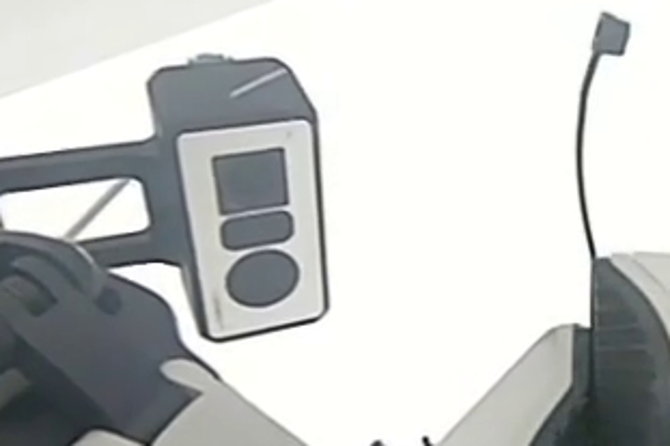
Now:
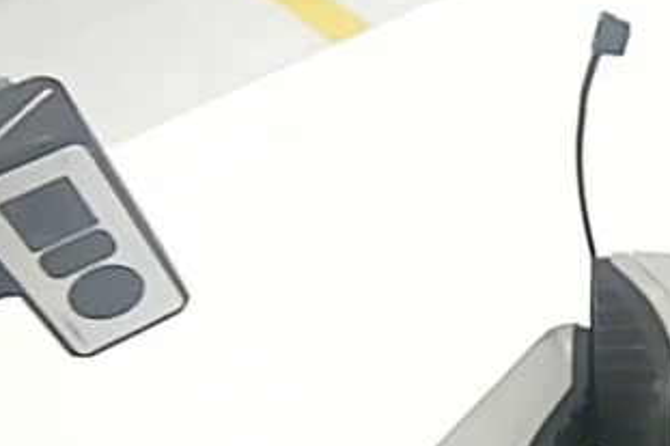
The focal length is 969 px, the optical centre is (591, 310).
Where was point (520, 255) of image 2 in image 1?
[525, 221]
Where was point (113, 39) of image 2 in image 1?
out of view
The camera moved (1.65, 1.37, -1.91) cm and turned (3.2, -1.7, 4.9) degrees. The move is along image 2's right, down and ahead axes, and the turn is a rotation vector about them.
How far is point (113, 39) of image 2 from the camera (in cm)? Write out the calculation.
Match in image 1: out of view, so can't triangulate
Estimated depth ~ 220.9 cm
